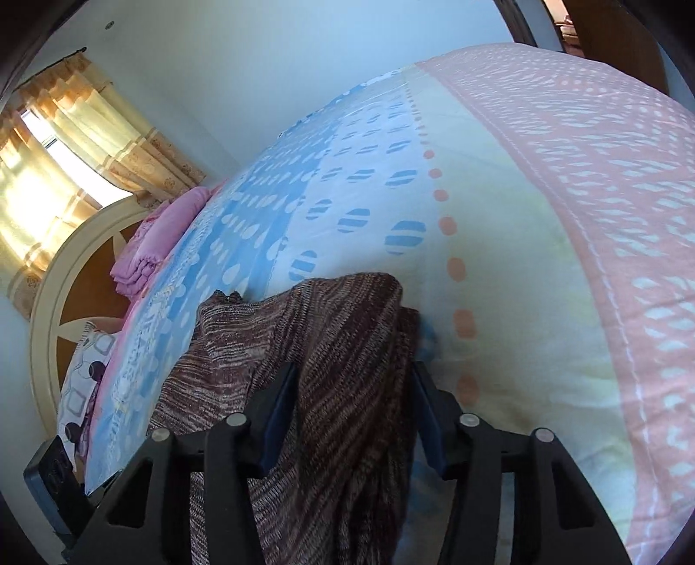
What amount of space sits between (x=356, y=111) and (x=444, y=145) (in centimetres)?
39.4

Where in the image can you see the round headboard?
(65,283)

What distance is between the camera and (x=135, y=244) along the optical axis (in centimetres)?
98.9

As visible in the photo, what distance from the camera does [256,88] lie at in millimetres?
1445

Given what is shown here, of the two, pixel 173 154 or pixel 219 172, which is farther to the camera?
pixel 219 172

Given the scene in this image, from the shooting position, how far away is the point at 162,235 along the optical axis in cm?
91.5

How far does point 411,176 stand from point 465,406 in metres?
0.183

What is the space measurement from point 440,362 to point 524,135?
0.203m

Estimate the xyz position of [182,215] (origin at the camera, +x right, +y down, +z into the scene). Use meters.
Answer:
(-0.773, -0.386, 1.011)

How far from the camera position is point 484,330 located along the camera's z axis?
0.105 metres

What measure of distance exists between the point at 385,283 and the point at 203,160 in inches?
85.25

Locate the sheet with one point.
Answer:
(608, 217)

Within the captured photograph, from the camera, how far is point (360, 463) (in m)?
0.083

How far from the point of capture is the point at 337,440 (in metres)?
0.085

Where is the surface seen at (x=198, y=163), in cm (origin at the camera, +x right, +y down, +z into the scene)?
(-113.2, -101.3, 156.9)

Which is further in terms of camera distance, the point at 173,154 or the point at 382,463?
the point at 173,154

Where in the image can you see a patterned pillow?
(82, 374)

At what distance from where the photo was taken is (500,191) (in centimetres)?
14.1

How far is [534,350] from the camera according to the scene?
0.087m

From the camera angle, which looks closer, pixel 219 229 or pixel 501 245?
pixel 501 245
